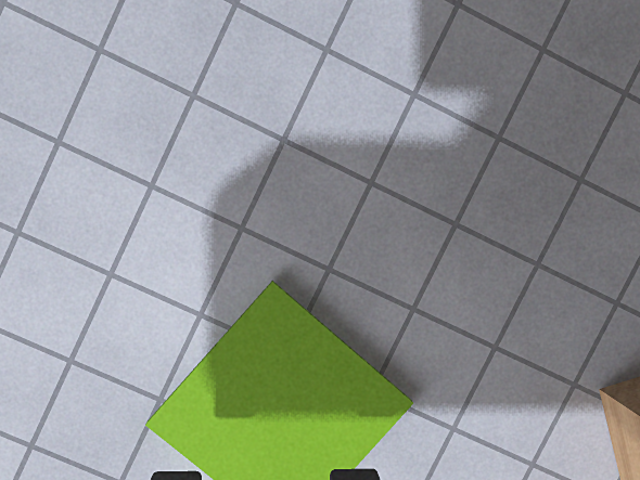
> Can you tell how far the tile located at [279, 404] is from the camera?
Its depth is about 16.2cm.
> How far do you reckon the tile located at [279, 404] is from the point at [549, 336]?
It comes to 7.4cm.
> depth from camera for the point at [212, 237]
It's 15.9cm away.
